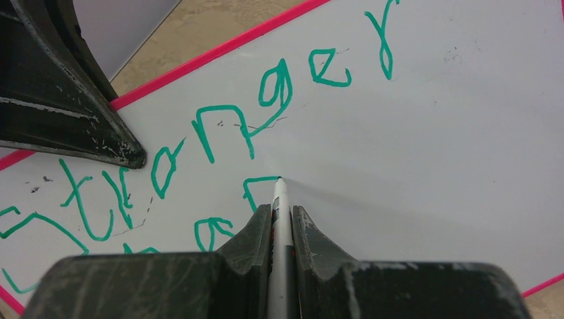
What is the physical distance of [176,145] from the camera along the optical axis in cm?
17.0

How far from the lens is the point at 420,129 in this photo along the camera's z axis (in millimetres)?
181

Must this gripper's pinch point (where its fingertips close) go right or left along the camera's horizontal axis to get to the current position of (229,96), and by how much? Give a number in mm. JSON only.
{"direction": "left", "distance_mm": 31}

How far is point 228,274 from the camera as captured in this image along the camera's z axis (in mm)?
41

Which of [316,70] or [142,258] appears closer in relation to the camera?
[142,258]

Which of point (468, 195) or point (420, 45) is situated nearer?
point (420, 45)

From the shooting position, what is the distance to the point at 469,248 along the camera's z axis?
0.209m

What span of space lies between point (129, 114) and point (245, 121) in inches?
2.55

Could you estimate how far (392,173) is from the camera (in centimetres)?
18.7

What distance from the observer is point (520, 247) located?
0.700 feet

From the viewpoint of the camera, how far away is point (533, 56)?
17.5 centimetres

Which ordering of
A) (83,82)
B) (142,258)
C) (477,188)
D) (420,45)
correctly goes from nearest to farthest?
(142,258) < (83,82) < (420,45) < (477,188)

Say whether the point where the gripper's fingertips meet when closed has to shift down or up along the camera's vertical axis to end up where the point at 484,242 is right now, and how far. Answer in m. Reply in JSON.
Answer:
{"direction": "down", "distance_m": 0.032}

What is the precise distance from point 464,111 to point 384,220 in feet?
0.283

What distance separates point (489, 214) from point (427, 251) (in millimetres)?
51

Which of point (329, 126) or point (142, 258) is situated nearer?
point (142, 258)

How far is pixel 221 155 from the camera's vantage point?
17.4 cm

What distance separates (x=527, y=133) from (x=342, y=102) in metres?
0.129

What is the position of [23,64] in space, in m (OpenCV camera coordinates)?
(-0.124, -0.046, 0.134)

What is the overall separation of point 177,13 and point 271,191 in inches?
22.88

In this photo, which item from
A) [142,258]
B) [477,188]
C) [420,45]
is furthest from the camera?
[477,188]

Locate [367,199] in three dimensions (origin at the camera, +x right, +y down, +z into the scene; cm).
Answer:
(5.3, 2.4, 19.1)

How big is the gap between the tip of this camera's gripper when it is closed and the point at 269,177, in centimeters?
3.8

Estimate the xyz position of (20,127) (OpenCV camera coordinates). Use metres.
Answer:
(-0.137, -0.018, 0.146)

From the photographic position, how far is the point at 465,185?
0.195 metres

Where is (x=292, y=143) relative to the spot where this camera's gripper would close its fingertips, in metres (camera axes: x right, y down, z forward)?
(0.005, -0.038, 0.028)

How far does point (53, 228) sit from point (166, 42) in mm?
496
